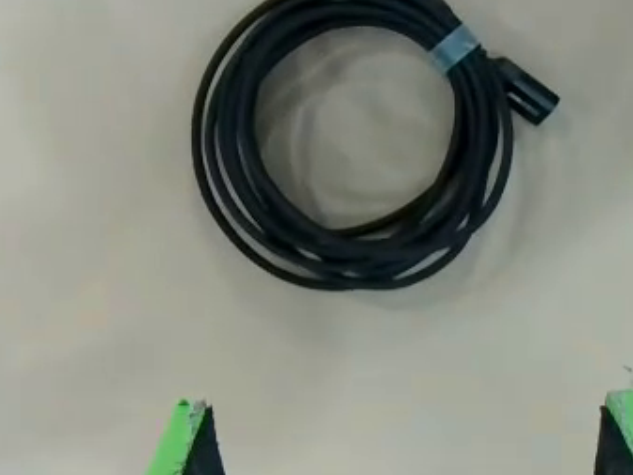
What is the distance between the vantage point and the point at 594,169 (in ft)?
0.934

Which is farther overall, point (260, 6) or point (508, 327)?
point (508, 327)

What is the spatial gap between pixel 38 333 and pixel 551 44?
0.266m

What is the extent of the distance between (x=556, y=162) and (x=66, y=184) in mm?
217

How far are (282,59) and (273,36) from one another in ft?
0.073

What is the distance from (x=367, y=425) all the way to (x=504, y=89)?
0.520 feet

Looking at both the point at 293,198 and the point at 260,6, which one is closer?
the point at 260,6

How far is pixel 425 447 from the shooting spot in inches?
11.75

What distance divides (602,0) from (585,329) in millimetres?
152

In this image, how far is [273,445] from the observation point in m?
0.299

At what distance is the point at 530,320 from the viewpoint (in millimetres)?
292

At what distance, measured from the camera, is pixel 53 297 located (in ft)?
0.966

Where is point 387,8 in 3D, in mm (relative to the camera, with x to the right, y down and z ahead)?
(27, -91, 260)

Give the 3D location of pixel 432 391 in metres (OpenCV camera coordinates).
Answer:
(0.051, 0.069, 0.296)

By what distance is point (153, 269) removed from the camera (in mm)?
292

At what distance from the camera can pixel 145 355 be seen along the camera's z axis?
0.972 ft

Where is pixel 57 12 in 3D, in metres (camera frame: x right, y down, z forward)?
(-0.119, -0.100, 0.282)

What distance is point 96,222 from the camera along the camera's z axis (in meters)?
0.291

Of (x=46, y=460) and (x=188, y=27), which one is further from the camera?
(x=46, y=460)

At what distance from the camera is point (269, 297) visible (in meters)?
0.293

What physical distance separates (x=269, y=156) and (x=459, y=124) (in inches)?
3.17
